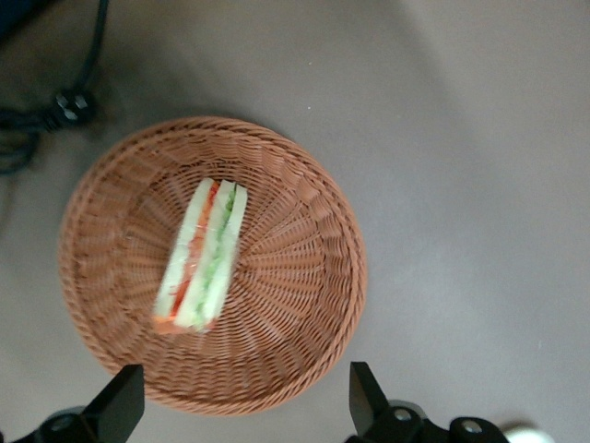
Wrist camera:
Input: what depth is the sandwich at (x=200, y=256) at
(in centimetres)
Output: around 29.7 cm
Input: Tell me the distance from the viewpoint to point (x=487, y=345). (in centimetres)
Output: around 40.4 cm
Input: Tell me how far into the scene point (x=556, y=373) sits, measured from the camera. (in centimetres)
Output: around 40.9 cm
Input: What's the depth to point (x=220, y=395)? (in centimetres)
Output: around 36.9 cm
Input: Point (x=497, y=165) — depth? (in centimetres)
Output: around 36.9 cm
